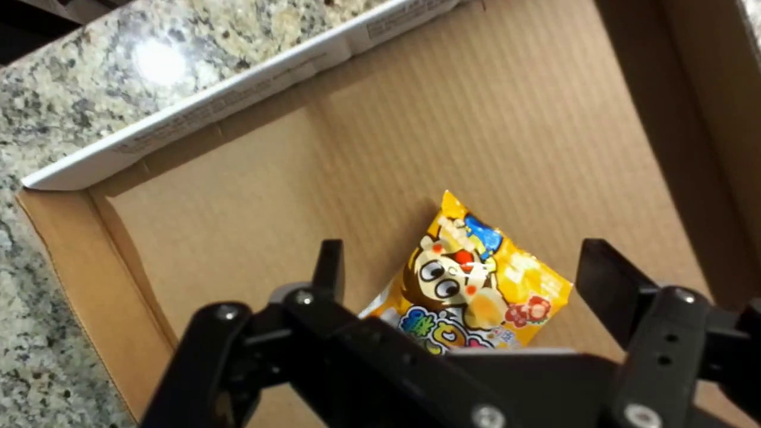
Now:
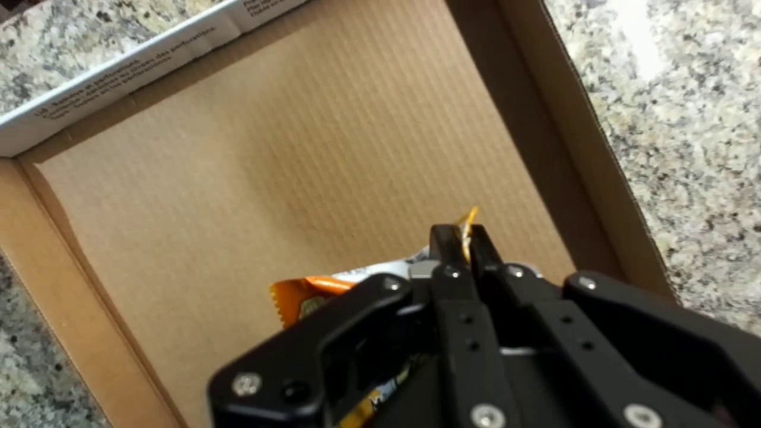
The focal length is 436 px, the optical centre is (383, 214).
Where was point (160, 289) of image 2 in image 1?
hidden
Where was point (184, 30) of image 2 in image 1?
[293, 57]
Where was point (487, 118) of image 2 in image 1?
[639, 168]
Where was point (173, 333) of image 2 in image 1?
hidden
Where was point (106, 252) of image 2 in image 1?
[181, 299]
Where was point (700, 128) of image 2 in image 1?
out of view
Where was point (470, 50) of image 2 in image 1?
[627, 83]
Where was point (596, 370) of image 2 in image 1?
on the gripper
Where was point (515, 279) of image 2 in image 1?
on the gripper
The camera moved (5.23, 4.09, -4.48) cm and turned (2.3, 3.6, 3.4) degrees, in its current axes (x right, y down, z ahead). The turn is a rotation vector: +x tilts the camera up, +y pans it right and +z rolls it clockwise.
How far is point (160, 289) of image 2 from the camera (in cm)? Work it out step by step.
Same point in image 1: hidden, so can't triangulate
Depth ≈ 28.6 cm
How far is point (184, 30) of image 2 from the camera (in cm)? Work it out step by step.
Same point in image 1: (293, 57)
Lens distortion: small
Without the rotation = (293, 57) rotated by (-2.3, -3.6, -3.4) degrees = (257, 81)
Shift in x = 257 - 184 = 73 px
Pixels from centre = 257 - 383 = -126 px
Depth = (focal length * move right - pixels from centre * move ahead) / shift = (436 * 5.23 - (-126) * (-4.48)) / 73 = (2280.28 - 564.48) / 73 = 1715.8 / 73 = 23.5 cm
